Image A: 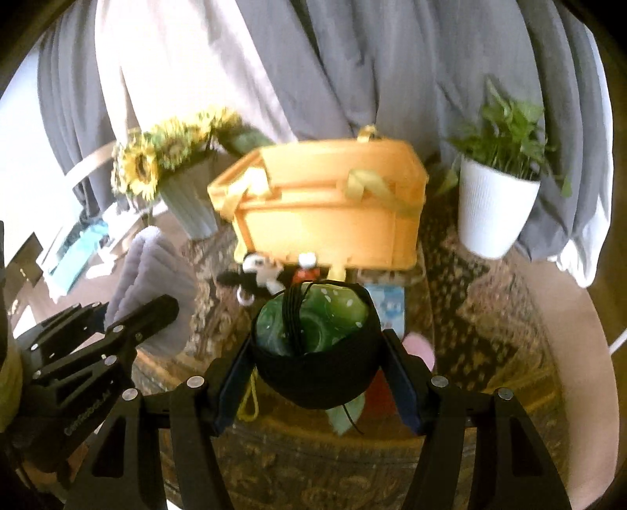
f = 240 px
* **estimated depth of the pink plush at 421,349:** 21.6 cm
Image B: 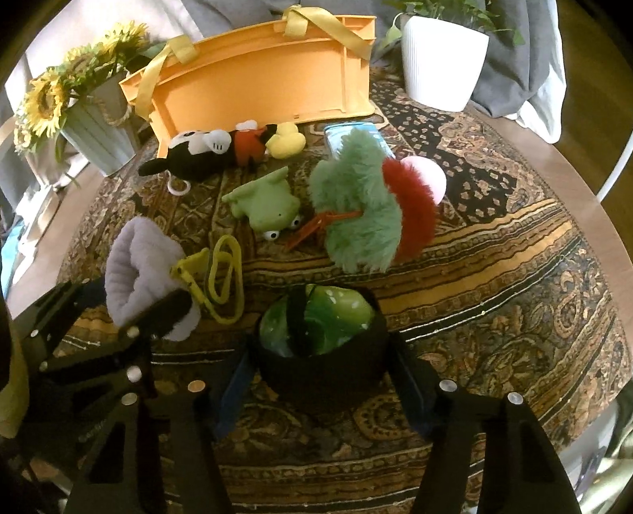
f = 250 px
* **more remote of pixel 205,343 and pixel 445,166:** pixel 445,166
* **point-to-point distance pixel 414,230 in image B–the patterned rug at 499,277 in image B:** 8.6 cm
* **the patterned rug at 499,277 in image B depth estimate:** 14.8 cm
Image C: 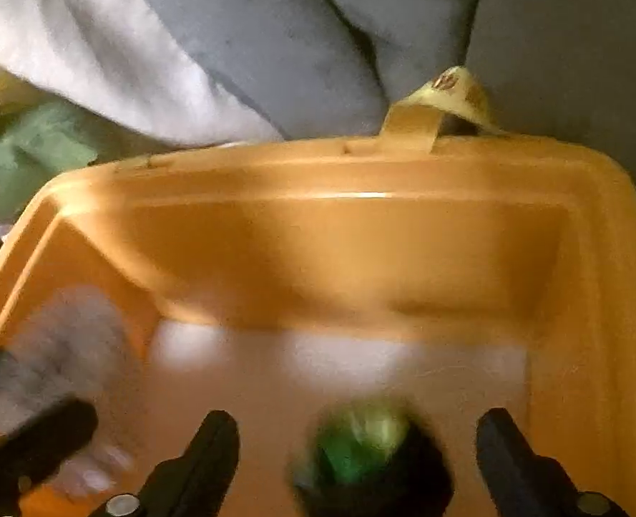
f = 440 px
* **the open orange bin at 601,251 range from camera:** 12.1 cm
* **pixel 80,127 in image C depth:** 23.5 cm
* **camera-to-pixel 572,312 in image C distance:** 13.8 cm
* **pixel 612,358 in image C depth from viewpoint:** 10.1 cm
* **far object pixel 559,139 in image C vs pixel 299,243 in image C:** pixel 299,243 in image C
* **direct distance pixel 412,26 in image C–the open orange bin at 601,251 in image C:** 11.9 cm
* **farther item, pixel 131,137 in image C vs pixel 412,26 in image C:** pixel 131,137 in image C
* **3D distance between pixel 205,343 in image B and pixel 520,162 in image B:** 39.6 cm
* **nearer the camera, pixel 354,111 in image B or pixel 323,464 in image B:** pixel 323,464 in image B
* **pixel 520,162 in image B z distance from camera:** 22.6 cm
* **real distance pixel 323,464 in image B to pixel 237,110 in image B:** 33.6 cm
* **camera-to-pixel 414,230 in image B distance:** 13.6 cm
